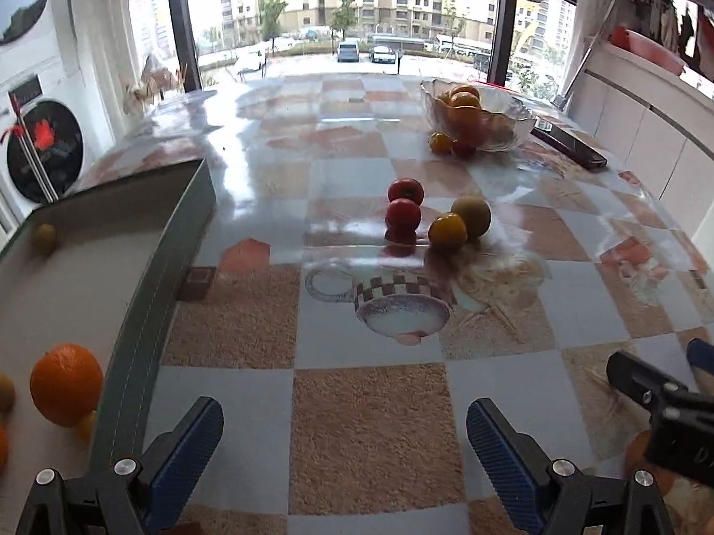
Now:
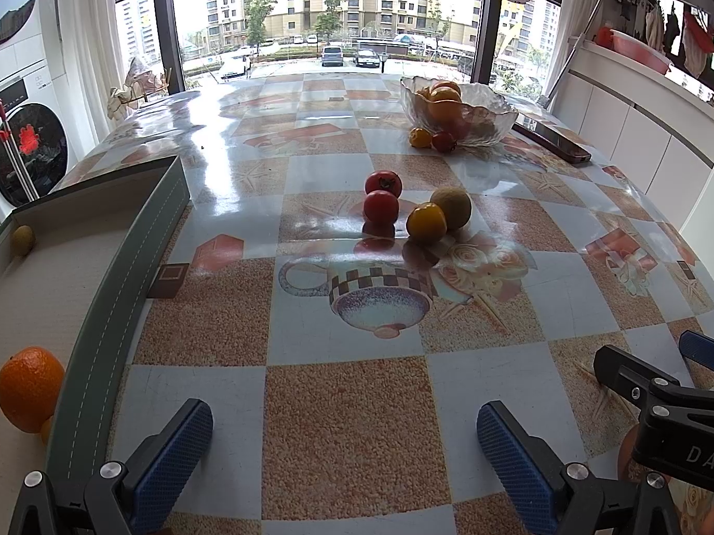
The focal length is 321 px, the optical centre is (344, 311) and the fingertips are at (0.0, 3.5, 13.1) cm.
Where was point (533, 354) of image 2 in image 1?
[546, 361]
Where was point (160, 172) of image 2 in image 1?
[185, 175]
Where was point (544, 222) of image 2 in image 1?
[560, 231]
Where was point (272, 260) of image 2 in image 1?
[298, 265]
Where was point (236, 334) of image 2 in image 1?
[264, 337]
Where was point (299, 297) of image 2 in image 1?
[326, 302]
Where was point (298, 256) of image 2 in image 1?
[324, 262]
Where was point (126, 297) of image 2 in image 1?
[161, 299]
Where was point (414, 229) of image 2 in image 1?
[435, 238]
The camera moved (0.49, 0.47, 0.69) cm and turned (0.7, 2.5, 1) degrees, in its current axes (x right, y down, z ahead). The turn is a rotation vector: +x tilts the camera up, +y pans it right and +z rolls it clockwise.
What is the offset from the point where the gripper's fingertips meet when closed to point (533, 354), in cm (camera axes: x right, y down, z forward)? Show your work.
Match in image 1: (546, 361)
Lens distortion: too large to triangulate
Depth: about 13.1 cm
Right of the camera: about 8.9 cm
Down from the camera: about 2.0 cm
Offset = (right, down, depth) - fingertips = (8.9, 2.0, 13.1) - (0.0, 3.5, 13.1) = (8.9, -1.5, 0.0) cm
Is that point where the fingertips would close? no
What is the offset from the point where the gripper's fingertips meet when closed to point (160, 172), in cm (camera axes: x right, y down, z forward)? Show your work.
Match in image 1: (185, 175)
Lens distortion: too large to triangulate
Depth: about 18.4 cm
Right of the camera: about -13.0 cm
Down from the camera: about -9.8 cm
Offset = (right, down, depth) - fingertips = (-13.0, -9.8, 18.4) - (0.0, 3.5, 13.1) = (-13.0, -13.3, 5.3) cm
Is that point where the fingertips would close? no
